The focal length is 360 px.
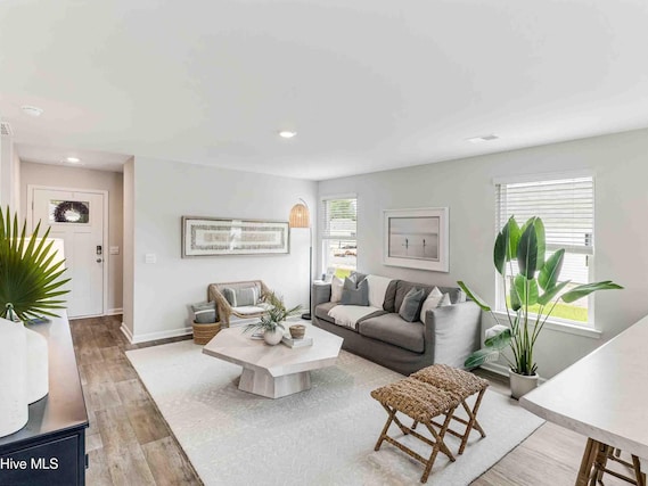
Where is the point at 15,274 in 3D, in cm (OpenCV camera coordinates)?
(-123, 13, 141)

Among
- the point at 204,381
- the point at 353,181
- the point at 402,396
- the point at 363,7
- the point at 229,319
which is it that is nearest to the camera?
the point at 363,7

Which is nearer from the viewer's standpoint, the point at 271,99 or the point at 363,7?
the point at 363,7

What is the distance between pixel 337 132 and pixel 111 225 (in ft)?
14.9

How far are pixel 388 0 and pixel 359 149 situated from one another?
2.60 m

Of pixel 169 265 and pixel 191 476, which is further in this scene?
pixel 169 265

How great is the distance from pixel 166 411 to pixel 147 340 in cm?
207

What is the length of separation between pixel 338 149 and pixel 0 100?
293cm

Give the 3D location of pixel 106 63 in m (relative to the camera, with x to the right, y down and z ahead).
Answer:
(-1.23, -1.02, 2.02)

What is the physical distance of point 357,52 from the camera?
6.19 feet

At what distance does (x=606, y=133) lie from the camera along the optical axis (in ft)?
10.6

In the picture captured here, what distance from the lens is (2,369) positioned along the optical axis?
3.53 feet

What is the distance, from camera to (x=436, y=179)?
15.1ft

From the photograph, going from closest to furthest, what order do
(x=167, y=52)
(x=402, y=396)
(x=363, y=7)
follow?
(x=363, y=7) → (x=167, y=52) → (x=402, y=396)

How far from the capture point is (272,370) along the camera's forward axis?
2.86 meters

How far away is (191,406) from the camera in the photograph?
9.88ft

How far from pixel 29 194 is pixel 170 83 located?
4.37 meters

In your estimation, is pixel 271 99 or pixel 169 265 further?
pixel 169 265

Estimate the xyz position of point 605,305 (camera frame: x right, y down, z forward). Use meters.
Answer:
(2.52, 0.56, 3.26)

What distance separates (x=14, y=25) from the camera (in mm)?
1665

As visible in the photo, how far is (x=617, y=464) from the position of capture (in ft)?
7.91

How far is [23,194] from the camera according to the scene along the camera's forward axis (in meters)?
5.10

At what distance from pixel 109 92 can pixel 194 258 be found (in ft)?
9.74
